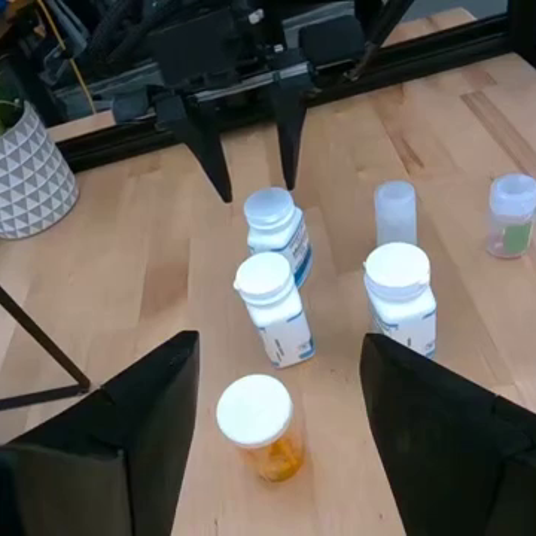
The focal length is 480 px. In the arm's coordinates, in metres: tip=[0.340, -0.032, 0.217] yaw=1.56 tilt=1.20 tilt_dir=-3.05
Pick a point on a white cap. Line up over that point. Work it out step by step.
White cap: at (258, 425)
Going straight down, the gripper lands: below the picture
Gap right in the picture ≈ -0.042 m
Gap up in the picture ≈ 0.081 m
Picture right, in the arm's axes = (cos(yaw), sin(yaw)) = (cos(1.56), sin(1.56)) = (0.011, 1.000)
Picture up, in the arm's axes = (-sin(yaw), cos(yaw)) = (-1.000, 0.011)
Move = gap right · picture right + gap up · picture up = -0.042 · (0.011, 1.000) + 0.081 · (-1.000, 0.011) = (-0.081, -0.041) m
New position = tip + move = (0.340, -0.032) + (-0.081, -0.041) = (0.259, -0.073) m
Distance to move = √((-0.081)² + (-0.041)²) = 0.091 m
Lined up to begin with (within 0.02 m)? 0.091 ≥ 0.02, so no
